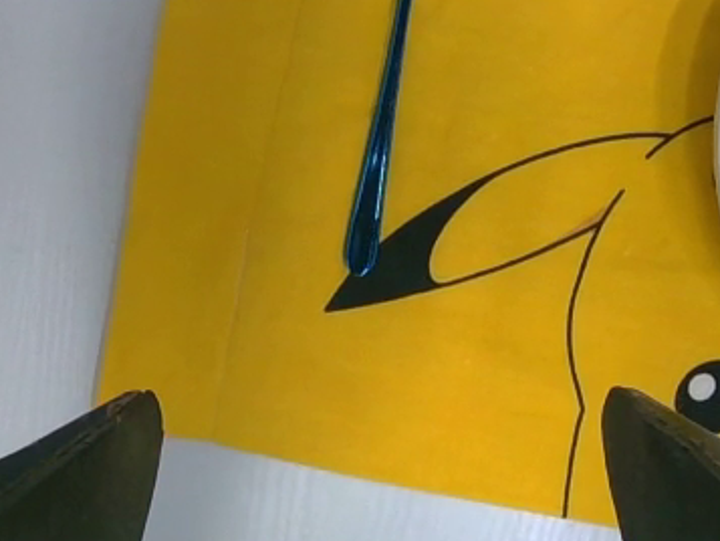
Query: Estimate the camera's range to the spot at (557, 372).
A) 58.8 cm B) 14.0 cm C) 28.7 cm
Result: C) 28.7 cm
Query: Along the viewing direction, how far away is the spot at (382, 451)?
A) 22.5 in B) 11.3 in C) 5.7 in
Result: B) 11.3 in
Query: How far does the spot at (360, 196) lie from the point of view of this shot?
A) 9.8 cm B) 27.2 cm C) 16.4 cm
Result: B) 27.2 cm
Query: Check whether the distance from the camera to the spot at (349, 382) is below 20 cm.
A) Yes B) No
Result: B) No
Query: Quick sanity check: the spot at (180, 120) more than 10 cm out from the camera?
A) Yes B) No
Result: A) Yes
